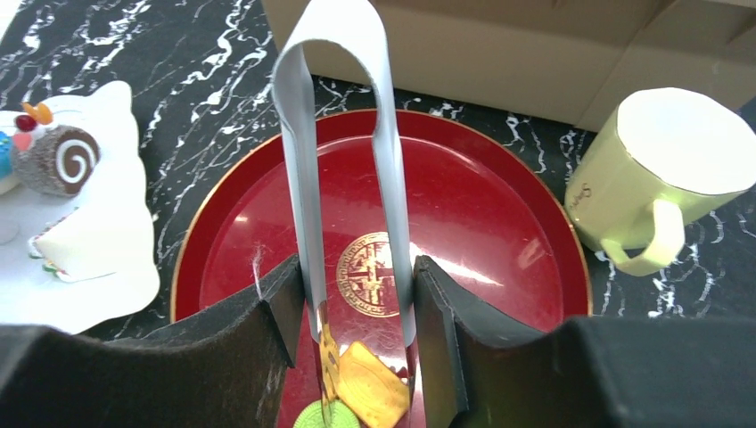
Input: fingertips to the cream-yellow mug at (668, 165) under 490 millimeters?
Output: yes
